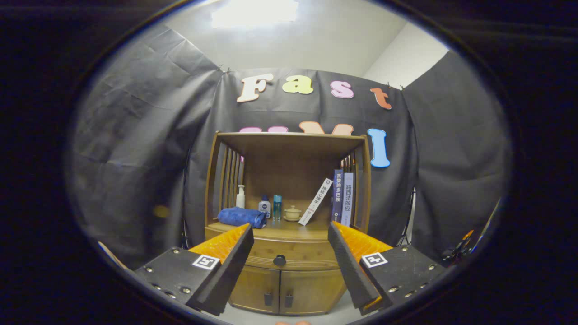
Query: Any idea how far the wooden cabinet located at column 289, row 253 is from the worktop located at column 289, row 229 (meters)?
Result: roughly 0.136 meters
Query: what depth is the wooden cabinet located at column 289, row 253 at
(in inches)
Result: Maybe 15.0 inches.
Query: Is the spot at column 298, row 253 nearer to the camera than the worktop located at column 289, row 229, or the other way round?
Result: That would be the spot at column 298, row 253.
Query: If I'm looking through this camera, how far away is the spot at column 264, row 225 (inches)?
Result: The camera is 20.7 inches from the spot at column 264, row 225.
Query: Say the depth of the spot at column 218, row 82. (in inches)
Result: Around 38.5 inches.
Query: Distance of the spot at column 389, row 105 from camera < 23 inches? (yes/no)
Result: No.
